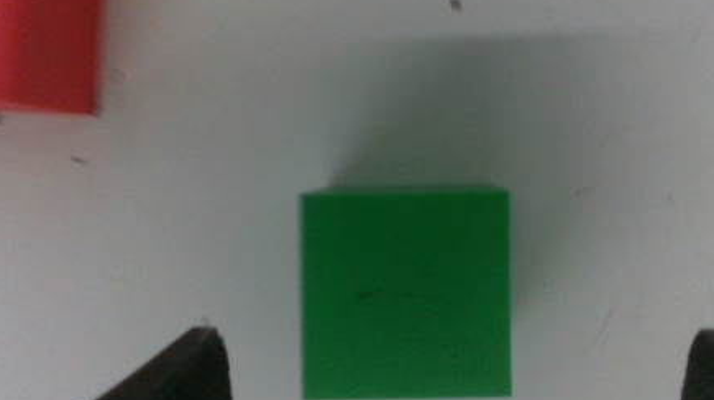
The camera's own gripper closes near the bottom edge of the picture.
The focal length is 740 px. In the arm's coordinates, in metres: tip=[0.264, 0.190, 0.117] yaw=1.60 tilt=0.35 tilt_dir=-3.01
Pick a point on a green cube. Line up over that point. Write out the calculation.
Green cube: pixel (406, 245)
Spot straight below the gripper: (450, 328)
Offset right in the picture ≈ -0.010 m
Offset up in the picture ≈ 0.019 m
Picture right, in the arm's axes = (cos(yaw), sin(yaw)) = (cos(1.60), sin(1.60)) = (-0.029, 1.000)
Picture up, in the arm's axes = (-sin(yaw), cos(yaw)) = (-1.000, -0.029)
Move = offset right × picture right + offset up × picture up = -0.010 × (-0.029, 1.000) + 0.019 × (-1.000, -0.029) = (-0.019, -0.011) m
New position = tip + move = (0.264, 0.190) + (-0.019, -0.011) = (0.245, 0.179) m
Length of the move = √((-0.019)² + (-0.011)²) = 0.022 m
Lined up already (within 0.02 m)? 0.022 ≥ 0.02, so no
